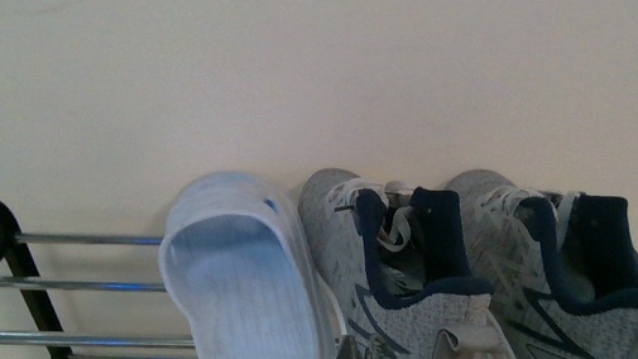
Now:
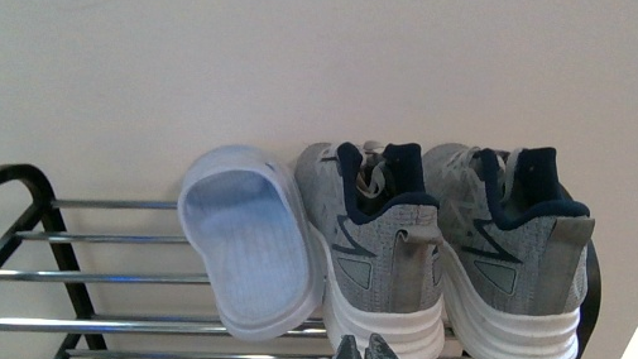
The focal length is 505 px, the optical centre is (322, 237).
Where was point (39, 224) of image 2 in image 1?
[2, 262]
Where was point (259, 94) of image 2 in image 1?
[257, 113]
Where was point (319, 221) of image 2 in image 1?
[329, 278]
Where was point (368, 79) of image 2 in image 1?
[385, 96]
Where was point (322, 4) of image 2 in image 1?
[332, 9]
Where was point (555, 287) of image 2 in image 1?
out of view
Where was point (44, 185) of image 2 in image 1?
[7, 217]
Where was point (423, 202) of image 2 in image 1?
[475, 292]
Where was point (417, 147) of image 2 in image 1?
[455, 196]
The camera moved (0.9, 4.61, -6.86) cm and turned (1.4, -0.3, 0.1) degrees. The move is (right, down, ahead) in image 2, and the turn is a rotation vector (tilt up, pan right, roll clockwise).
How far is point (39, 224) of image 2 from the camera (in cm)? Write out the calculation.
Match in image 1: (2, 262)
Lens distortion: small
With the camera's turn undone = (2, 262) rotated by (-1.4, 0.3, -0.1) degrees = (5, 275)
Disparity in y = 275 - 224 = 51 px
Pixels from centre = 275 - 237 = 38 px
Depth = (focal length · move down - pixels from centre · move ahead) / disparity = (505 · 4.61 - 38 · (-6.86)) / 51 = (2328.05 - (-260.68)) / 51 = 2588.73 / 51 = 50.8 cm
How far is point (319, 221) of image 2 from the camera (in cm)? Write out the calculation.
Match in image 1: (329, 278)
Lens distortion: small
With the camera's turn undone = (329, 278) rotated by (-1.4, 0.3, -0.1) degrees = (332, 290)
Disparity in y = 290 - 221 = 69 px
Pixels from centre = 290 - 237 = 53 px
Depth = (focal length · move down - pixels from centre · move ahead) / disparity = (505 · 4.61 - 53 · (-6.86)) / 69 = (2328.05 - (-363.58)) / 69 = 2691.63 / 69 = 39.0 cm
